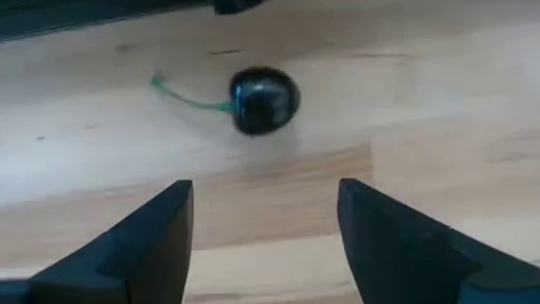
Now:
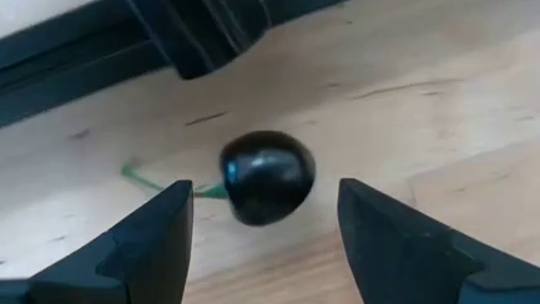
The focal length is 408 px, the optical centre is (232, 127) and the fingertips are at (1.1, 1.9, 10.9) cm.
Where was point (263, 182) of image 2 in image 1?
[259, 106]
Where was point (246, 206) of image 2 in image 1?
[245, 117]
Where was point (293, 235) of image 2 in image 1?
[274, 155]
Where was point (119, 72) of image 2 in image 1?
[164, 1]
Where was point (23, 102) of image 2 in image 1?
[79, 14]
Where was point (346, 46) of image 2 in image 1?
[342, 15]
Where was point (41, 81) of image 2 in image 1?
out of view
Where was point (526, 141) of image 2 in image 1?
[465, 115]
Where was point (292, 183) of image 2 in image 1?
[280, 109]
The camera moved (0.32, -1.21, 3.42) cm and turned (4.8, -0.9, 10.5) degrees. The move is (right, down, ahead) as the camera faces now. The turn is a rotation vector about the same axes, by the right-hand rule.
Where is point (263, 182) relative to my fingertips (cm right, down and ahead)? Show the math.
Same point in image 1: (259, 106)
Lens distortion: small
With the camera's turn undone = (259, 106) rotated by (-4.8, 0.9, -10.5) degrees = (264, 135)
Shift in y = 135 - 182 = -47 px
Pixels from centre = 135 - 127 = 8 px
Depth = (focal length * move down - pixels from centre * move ahead) / shift = (408 * (-1.21) - 8 * 3.42) / (-47) = (-493.68 - 27.36) / (-47) = -521.04 / (-47) = 11.1 cm
Right of the camera = (x - centre x) * depth / focal length = (263 - 232) * 11.1 / 408 = 0.8 cm
Down from the camera = (y - centre y) * depth / focal length = (182 - 127) * 11.1 / 408 = 1.5 cm
From the fingertips = (right, down, depth) - fingertips = (0.8, 1.5, 11.1) - (1.1, 1.9, 10.9) = (-0.3, -0.4, 0.2) cm
If I closed now, would that point be between the fingertips? yes
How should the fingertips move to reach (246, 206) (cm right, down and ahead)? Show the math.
Same point in image 1: (245, 117)
Lens distortion: small
With the camera's turn undone = (245, 117) rotated by (-4.8, 0.9, -10.5) degrees = (252, 148)
Shift in y = 148 - 206 = -58 px
Pixels from centre = 148 - 127 = 21 px
Depth = (focal length * move down - pixels from centre * move ahead) / shift = (408 * (-1.21) - 21 * 3.42) / (-58) = (-493.68 - 71.82) / (-58) = -565.5 / (-58) = 9.8 cm
Right of the camera = (x - centre x) * depth / focal length = (246 - 232) * 9.8 / 408 = 0.3 cm
Down from the camera = (y - centre y) * depth / focal length = (206 - 127) * 9.8 / 408 = 1.9 cm
From the fingertips = (right, down, depth) - fingertips = (0.3, 1.9, 9.8) - (1.1, 1.9, 10.9) = (-0.8, 0.0, -1.1) cm
If I closed now, would that point be between the fingertips? yes
